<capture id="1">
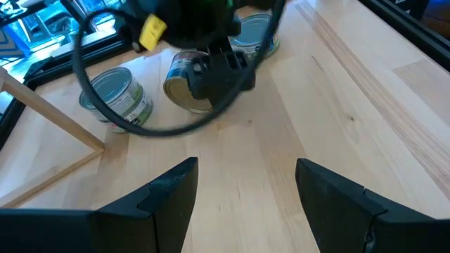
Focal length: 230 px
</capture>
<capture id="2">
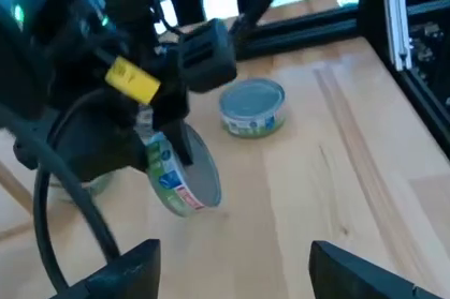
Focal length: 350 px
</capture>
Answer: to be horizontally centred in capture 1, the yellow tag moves right.
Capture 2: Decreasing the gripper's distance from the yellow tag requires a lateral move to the left.
